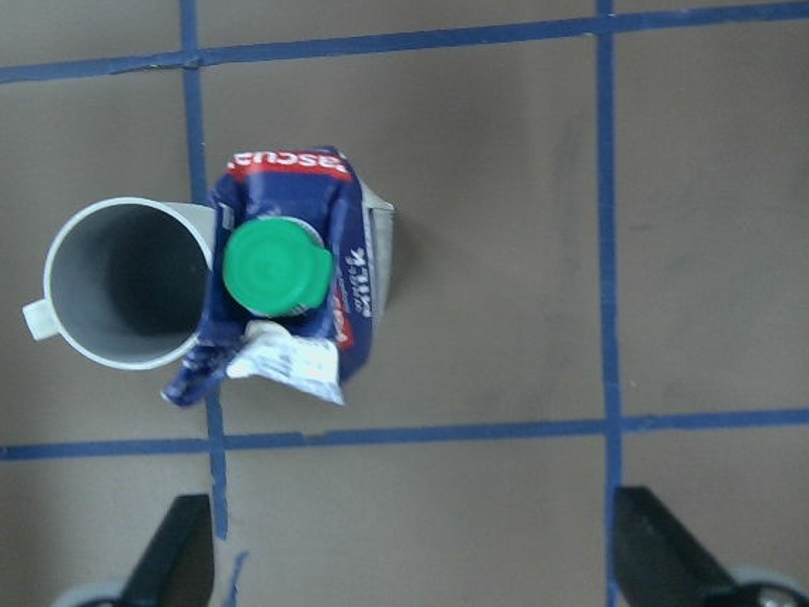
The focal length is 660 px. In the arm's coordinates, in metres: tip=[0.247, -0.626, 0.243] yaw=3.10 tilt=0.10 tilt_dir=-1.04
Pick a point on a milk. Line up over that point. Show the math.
Milk: pixel (287, 296)
Going straight down, the gripper lands at: (404, 356)
Gap right in the picture ≈ -0.036 m
Gap up in the picture ≈ 0.050 m
Picture right, in the arm's axes = (cos(yaw), sin(yaw)) = (cos(3.10), sin(3.10)) = (-0.999, 0.042)
Picture up, in the arm's axes = (-sin(yaw), cos(yaw)) = (-0.042, -0.999)
Move = gap right × picture right + gap up × picture up = -0.036 × (-0.999, 0.042) + 0.050 × (-0.042, -0.999) = (0.034, -0.051) m
New position = tip + move = (0.247, -0.626) + (0.034, -0.051) = (0.281, -0.677) m
Distance to move = √(0.034² + (-0.051)²) = 0.061 m
Lined up to begin with (within 0.02 m)? 0.061 ≥ 0.02, so no
